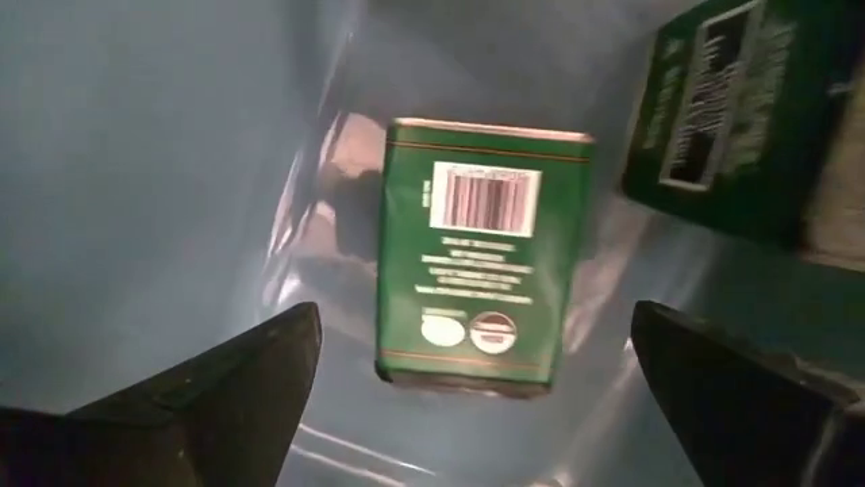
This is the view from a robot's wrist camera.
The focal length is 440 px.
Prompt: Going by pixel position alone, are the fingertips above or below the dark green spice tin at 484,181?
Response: below

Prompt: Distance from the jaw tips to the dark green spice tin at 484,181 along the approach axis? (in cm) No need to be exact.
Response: 3 centimeters

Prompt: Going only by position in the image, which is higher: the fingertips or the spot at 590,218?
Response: the spot at 590,218

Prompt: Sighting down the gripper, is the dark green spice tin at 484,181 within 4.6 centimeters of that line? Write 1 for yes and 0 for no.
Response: 1

